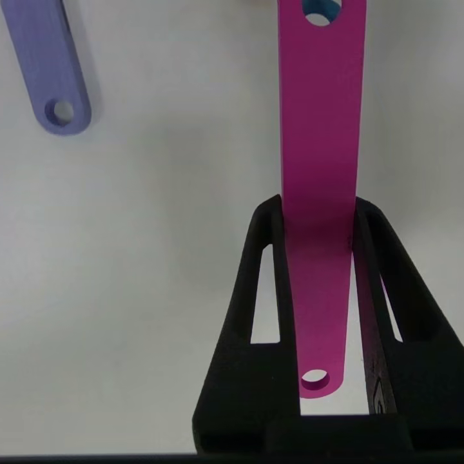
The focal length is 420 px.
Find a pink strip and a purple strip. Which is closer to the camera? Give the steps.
Pink strip: pixel (321, 128), depth ≈ 10.8 cm
Purple strip: pixel (49, 65), depth ≈ 14.6 cm
Comparison: 10.8 < 14.6
Closer to the camera: pink strip
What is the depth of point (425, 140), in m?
0.17
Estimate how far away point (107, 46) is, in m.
0.15
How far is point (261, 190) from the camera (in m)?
0.17
